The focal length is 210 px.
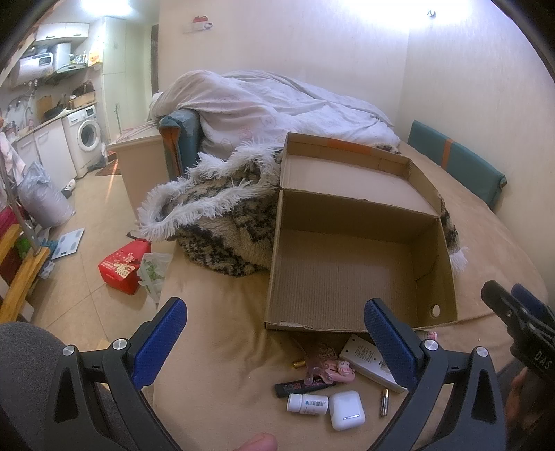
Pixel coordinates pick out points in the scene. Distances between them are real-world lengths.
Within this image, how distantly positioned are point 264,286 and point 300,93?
1.441 m

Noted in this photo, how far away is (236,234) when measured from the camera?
1.152 feet

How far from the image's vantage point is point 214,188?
39.3 centimetres

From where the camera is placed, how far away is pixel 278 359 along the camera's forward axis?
0.847 feet

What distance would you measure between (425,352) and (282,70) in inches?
72.11

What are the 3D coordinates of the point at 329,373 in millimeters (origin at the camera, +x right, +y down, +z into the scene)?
(67, 171, 221)

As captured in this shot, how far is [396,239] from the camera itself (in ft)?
1.206

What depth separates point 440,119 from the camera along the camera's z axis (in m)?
1.029

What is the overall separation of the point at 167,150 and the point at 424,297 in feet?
2.248

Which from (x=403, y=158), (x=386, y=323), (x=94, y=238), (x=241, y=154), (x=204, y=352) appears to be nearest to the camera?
(x=386, y=323)

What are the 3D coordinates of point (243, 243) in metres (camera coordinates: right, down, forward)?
(-0.052, 0.012, 0.351)

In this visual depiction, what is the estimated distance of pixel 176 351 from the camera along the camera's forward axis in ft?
0.817

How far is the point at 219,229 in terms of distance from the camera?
1.135 feet

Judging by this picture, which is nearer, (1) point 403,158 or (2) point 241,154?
(2) point 241,154

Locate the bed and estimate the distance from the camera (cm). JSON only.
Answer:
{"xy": [214, 346], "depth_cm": 26.3}

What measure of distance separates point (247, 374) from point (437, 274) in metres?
0.334

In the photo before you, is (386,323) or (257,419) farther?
(257,419)

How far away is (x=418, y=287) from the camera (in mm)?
330
